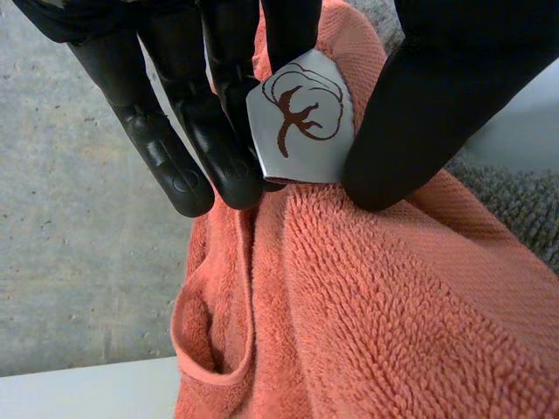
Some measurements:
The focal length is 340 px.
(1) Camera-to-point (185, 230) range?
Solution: 17.8 inches.
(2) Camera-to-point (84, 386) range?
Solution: 14.2 inches.
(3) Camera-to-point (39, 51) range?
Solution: 15.1 inches.
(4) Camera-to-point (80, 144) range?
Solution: 15.8 inches.
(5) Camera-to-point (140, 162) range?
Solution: 16.9 inches.
